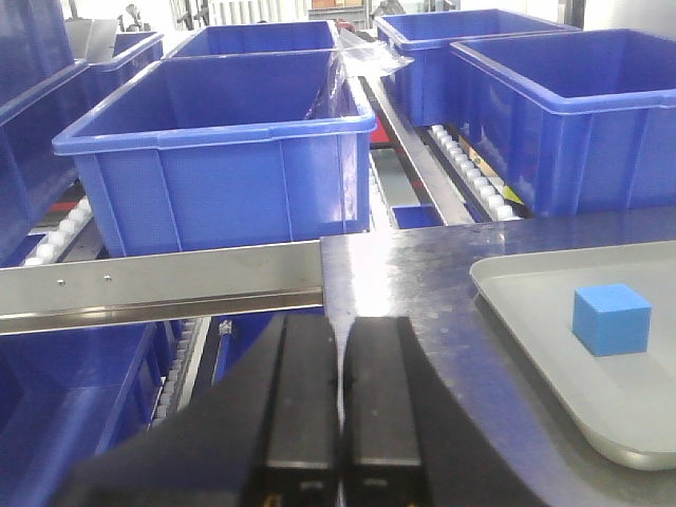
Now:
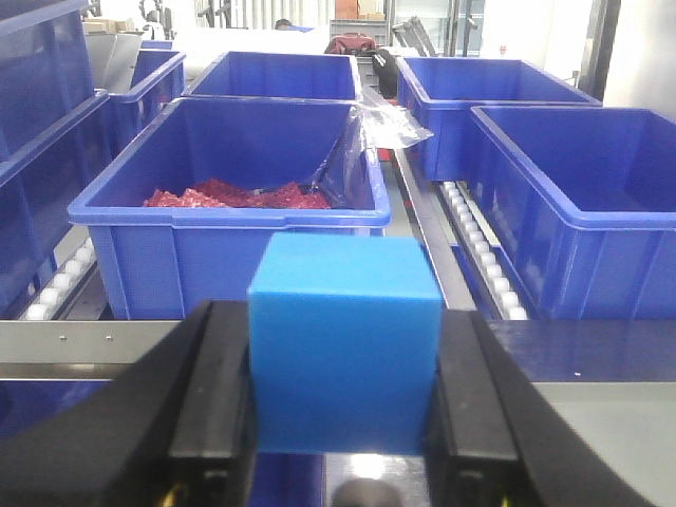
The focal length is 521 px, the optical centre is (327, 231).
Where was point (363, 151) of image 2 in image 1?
[345, 81]
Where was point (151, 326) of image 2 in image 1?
[149, 261]
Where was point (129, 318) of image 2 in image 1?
[125, 254]
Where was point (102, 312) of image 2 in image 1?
[99, 253]
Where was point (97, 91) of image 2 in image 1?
[77, 60]
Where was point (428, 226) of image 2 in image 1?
[419, 158]
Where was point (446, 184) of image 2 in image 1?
[434, 127]
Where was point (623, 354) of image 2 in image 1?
[620, 233]
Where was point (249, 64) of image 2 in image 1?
[228, 37]
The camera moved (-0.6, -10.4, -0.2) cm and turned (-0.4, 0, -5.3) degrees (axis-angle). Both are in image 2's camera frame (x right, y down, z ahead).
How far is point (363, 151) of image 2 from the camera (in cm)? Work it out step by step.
Match in image 1: (345, 81)
Lens distortion: small
Corrected for the turn = (345, 81) rotated by (0.4, 0, 5.3) degrees = (359, 79)
Disparity in y = 79 - 151 = -72 px
Pixels from centre = 79 - 231 = -152 px
Depth = (focal length * move down - pixels from centre * move ahead) / disparity = (521 * (-10.4) - (-152) * (-0.2)) / (-72) = (-5418.4 - 30.4) / (-72) = -5448.8 / (-72) = 75.7 cm
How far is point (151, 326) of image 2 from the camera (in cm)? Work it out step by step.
Match in image 1: (149, 261)
Lens distortion: small
Corrected for the turn = (149, 261) rotated by (0.4, 0, 5.3) degrees = (147, 241)
Disparity in y = 241 - 326 = -85 px
Pixels from centre = 241 - 231 = 10 px
Depth = (focal length * move down - pixels from centre * move ahead) / disparity = (521 * (-10.4) - 10 * (-0.2)) / (-85) = (-5418.4 - (-2)) / (-85) = -5416.4 / (-85) = 63.7 cm
